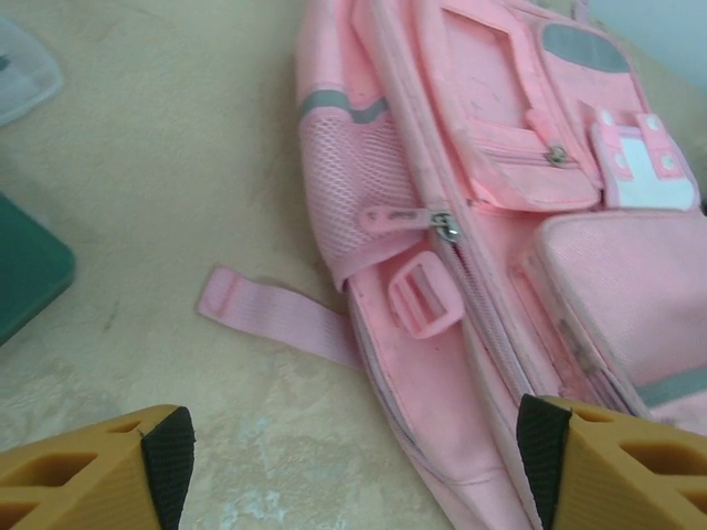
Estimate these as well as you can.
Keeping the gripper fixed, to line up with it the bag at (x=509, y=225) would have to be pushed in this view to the left.
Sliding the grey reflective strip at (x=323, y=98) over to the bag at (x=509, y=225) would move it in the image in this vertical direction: down.
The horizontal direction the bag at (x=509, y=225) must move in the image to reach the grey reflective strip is left.
